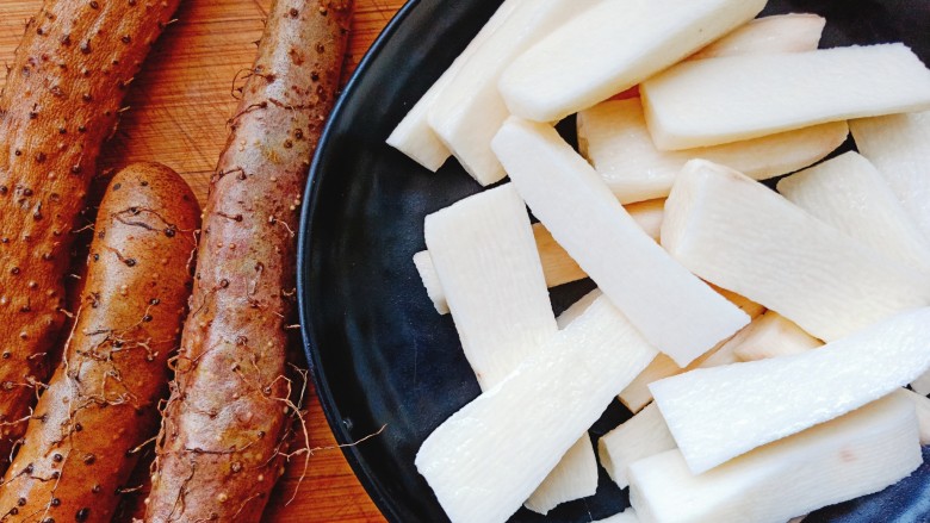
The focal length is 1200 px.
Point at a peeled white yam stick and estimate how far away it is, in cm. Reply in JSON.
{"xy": [502, 307], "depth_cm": 31.1}
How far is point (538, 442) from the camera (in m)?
0.30
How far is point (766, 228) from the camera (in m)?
0.30
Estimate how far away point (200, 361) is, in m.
0.32
